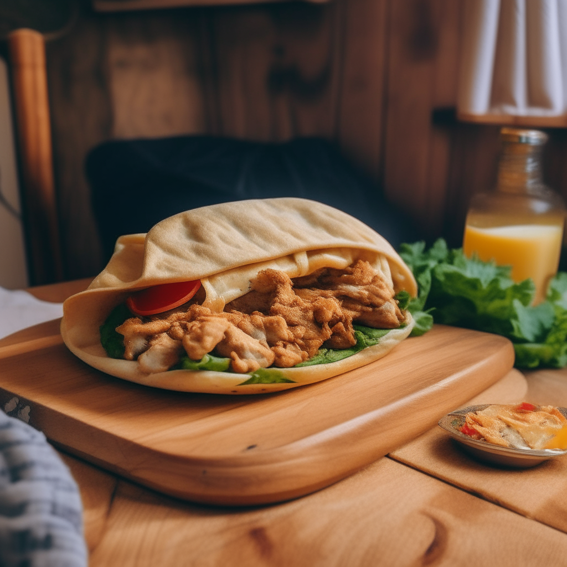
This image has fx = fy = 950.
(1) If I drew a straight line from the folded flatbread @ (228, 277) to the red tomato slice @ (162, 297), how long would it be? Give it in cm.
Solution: approximately 3.9 centimeters
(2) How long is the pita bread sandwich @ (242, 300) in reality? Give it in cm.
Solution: approximately 20.3 centimeters
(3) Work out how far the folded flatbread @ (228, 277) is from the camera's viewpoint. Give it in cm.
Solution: approximately 54.4 centimeters
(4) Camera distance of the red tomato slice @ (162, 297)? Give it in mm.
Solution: approximately 544 millimeters
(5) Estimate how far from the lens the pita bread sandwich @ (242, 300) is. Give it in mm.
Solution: approximately 552 millimeters
